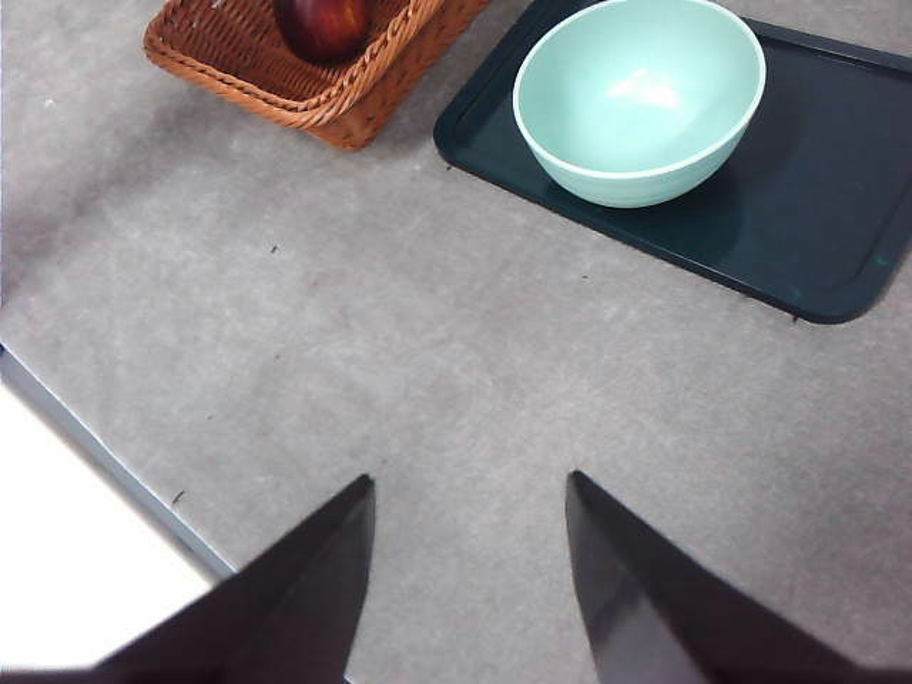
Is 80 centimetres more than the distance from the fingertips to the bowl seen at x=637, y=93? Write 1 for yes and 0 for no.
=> 1
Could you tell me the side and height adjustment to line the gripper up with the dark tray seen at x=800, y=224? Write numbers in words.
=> seventeen centimetres to the right and one centimetre up
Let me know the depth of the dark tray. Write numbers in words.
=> thirty-two centimetres
